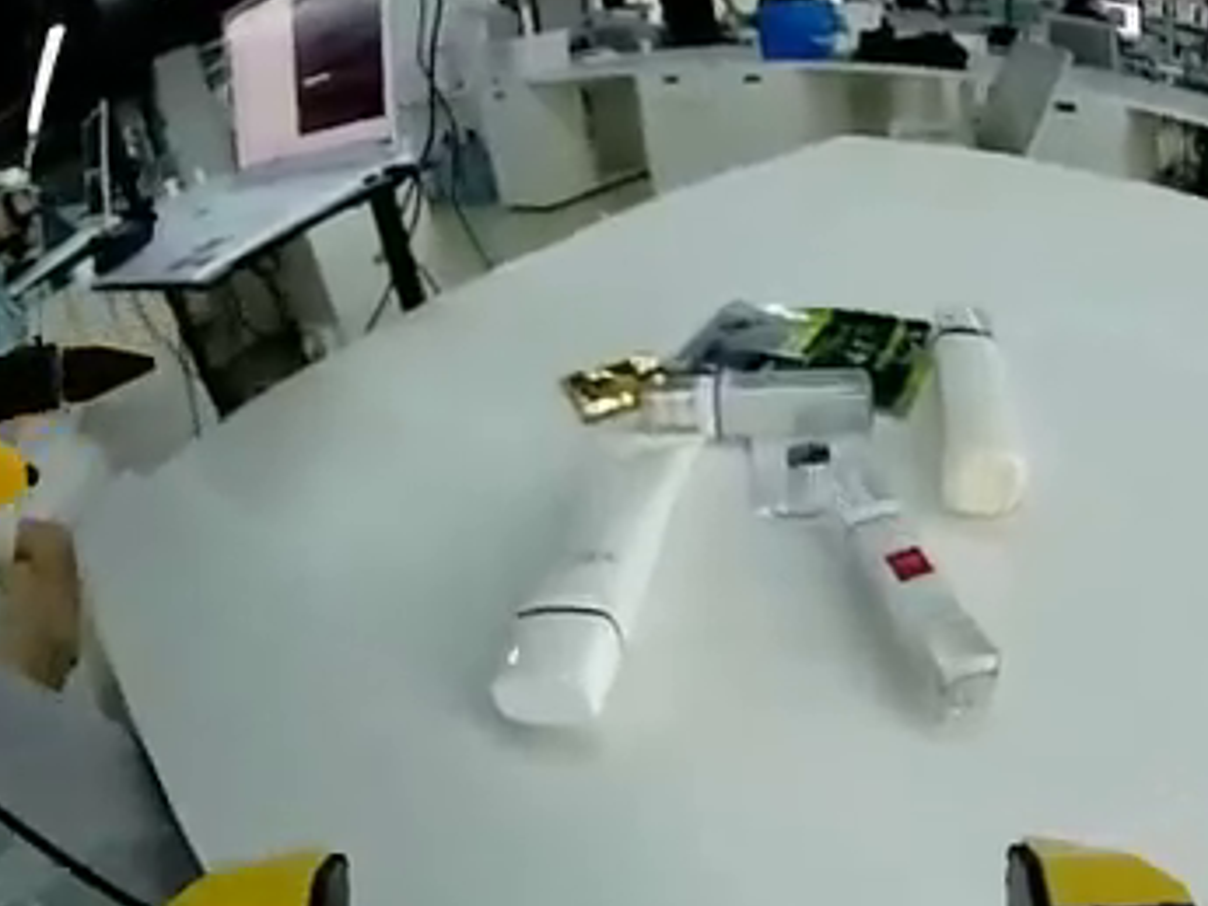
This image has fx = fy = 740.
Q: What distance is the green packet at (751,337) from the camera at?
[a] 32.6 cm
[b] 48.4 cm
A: b
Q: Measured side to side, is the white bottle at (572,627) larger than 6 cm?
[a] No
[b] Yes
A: a
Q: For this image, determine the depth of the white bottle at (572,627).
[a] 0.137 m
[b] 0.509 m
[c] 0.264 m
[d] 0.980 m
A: c
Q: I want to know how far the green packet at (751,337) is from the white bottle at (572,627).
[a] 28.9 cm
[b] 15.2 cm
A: a
